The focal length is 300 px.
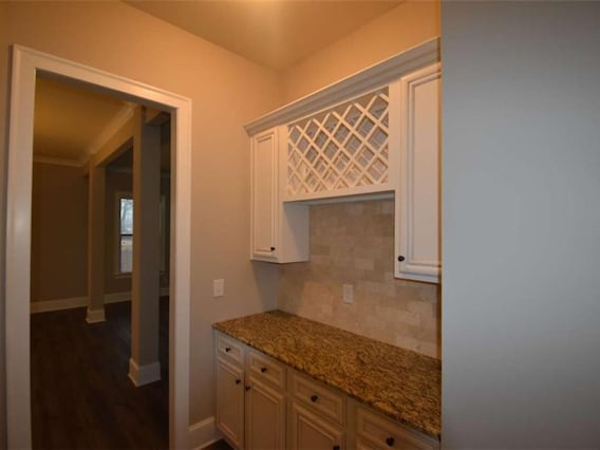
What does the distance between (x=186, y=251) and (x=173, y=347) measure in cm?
63

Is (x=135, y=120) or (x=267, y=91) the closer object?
(x=267, y=91)

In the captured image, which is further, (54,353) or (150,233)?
(54,353)

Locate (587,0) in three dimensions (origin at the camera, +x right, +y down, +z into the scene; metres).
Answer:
(0.44, -0.34, 0.45)

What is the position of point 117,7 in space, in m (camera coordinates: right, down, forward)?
(-1.07, -1.28, 1.79)

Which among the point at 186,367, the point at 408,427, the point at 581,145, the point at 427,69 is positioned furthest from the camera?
the point at 186,367

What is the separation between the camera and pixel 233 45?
7.35ft

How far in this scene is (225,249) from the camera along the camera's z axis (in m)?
2.26

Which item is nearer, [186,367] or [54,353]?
[186,367]

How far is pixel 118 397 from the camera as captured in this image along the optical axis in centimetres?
279

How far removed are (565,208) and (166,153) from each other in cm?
539

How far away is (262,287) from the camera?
249cm

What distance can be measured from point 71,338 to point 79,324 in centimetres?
75

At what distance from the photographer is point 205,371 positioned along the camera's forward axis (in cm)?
215

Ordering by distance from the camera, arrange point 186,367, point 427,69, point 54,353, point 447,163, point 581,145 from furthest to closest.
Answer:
1. point 54,353
2. point 186,367
3. point 427,69
4. point 447,163
5. point 581,145

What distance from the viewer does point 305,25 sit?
6.60 ft

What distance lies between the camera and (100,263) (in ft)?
17.5

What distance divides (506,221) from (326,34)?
2.05 metres

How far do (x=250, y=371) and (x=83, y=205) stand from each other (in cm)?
610

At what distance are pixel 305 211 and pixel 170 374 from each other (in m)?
1.46

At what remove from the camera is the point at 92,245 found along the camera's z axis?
17.2ft

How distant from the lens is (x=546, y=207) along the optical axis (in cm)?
50

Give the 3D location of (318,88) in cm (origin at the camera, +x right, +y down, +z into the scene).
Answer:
(14, -105, 231)
